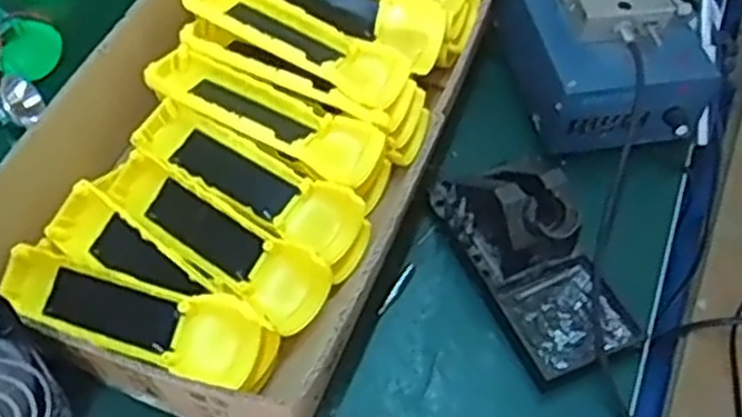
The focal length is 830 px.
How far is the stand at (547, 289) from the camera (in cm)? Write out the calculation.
Opposite edges: (487, 171), (584, 370)
Actual size ≈ 13.8 cm
Size in the image = √((584 - 487)² + (370 - 171)²) = 221 px
Distance from the camera = focal length × actual size / size in the image = 830 × 13.8 / 221 = 51.8 cm
